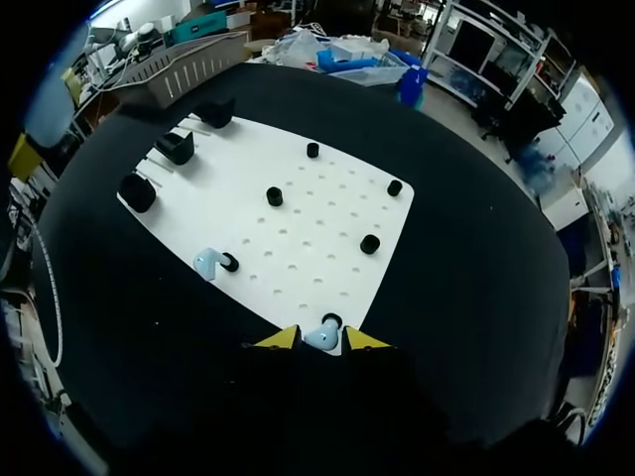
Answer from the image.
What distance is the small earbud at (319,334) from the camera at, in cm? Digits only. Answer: 10.0
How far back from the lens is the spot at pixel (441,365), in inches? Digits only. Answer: 5.2
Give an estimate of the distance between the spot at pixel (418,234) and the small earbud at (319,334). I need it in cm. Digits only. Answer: 12.5
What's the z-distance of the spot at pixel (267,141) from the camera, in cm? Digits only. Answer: 18.4
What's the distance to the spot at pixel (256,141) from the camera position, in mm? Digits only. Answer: 183
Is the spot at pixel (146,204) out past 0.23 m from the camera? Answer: no
